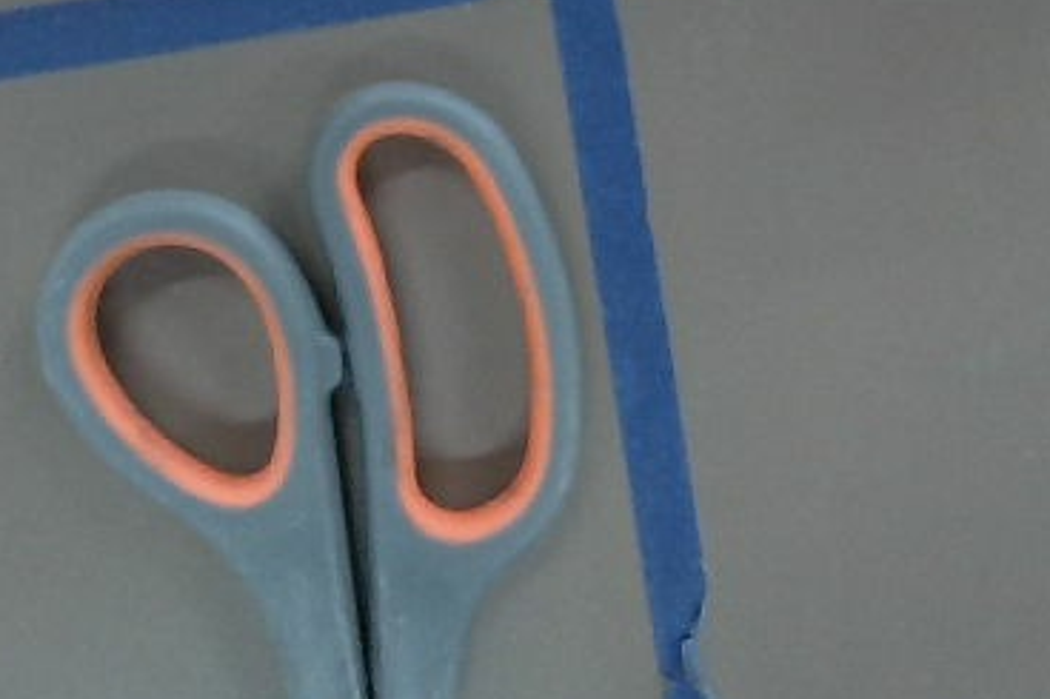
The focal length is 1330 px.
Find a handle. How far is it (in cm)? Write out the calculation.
Position in the image: (435, 563)
Edges: (362, 440), (580, 413)
Span in the image = sqrt((580 - 362)**2 + (440 - 413)**2) = 220 px
Actual span ~ 3.4 cm
Distance from the camera = focal length * actual span / span in the image = 1330 * 3.4 / 220 = 20.6 cm
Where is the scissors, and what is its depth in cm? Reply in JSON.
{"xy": [372, 592], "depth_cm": 20.9}
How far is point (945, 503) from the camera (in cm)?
21.2
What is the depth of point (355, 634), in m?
0.208
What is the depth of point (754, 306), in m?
0.207
